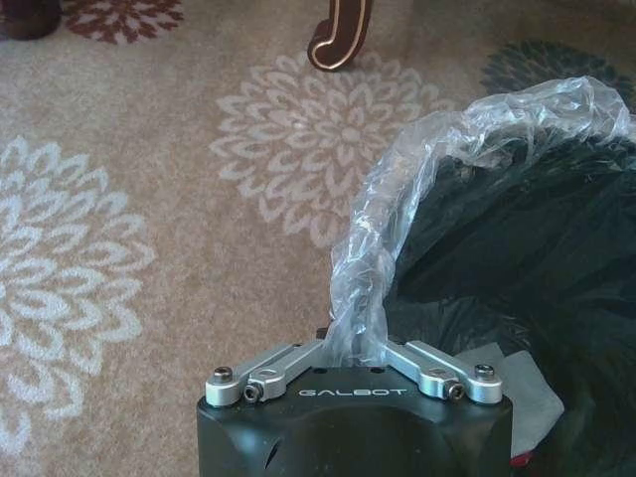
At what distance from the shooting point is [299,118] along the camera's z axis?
67.4 cm

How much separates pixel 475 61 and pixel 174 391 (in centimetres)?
82.0

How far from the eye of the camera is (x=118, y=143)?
60.2 centimetres

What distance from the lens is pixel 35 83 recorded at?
63.3 cm

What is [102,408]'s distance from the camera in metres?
0.44

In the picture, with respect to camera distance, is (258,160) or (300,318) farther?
(258,160)

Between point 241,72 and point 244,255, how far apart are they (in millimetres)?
367

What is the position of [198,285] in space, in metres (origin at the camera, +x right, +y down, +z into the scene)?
(-0.160, 0.055, 0.517)

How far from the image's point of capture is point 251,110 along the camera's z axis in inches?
26.28

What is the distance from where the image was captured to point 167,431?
1.430 ft

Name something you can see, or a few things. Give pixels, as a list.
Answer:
- plastic liner [417, 179]

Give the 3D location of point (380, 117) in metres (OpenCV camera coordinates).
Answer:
(0.108, -0.225, 0.699)

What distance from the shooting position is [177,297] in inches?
19.94

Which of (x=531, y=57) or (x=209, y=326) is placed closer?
(x=209, y=326)

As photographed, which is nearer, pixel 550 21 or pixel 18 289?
pixel 18 289

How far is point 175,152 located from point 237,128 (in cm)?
10.7

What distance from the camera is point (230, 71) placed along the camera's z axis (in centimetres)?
70.4

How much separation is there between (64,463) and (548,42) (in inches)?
44.86
